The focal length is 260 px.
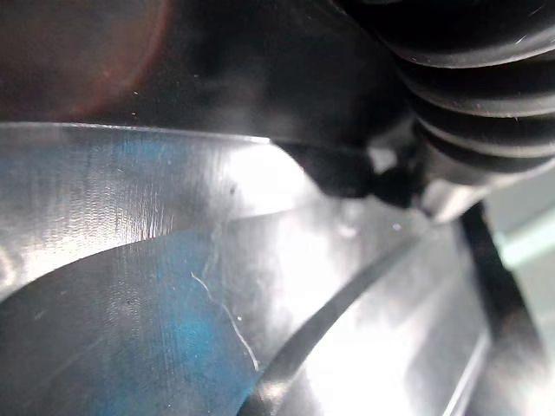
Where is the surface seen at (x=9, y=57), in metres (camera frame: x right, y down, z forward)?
(-0.054, -0.031, 0.051)

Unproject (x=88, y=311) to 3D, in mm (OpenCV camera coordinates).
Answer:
(-46, 22, 61)

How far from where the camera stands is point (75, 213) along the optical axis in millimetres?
62

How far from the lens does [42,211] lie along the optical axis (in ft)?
0.192

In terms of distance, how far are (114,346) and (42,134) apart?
52 millimetres

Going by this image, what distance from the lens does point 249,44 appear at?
0.221ft

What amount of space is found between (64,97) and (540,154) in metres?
0.114

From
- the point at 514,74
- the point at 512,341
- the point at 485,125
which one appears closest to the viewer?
the point at 514,74

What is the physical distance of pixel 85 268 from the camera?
0.205 ft

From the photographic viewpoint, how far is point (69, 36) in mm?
54

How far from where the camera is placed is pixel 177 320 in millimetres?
71

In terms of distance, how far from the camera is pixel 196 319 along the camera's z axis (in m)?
0.073

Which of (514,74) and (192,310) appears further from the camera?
(192,310)

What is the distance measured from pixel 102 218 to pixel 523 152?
0.106 meters

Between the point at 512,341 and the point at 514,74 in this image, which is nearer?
the point at 514,74

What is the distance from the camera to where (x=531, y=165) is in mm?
74

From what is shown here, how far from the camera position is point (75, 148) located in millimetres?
64

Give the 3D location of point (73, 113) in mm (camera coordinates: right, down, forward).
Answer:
(-50, -24, 62)

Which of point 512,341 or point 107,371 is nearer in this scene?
point 107,371

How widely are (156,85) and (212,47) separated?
0.018 m

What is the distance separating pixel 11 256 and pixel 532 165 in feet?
0.424

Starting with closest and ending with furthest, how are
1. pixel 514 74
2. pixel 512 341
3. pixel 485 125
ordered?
pixel 514 74 < pixel 485 125 < pixel 512 341
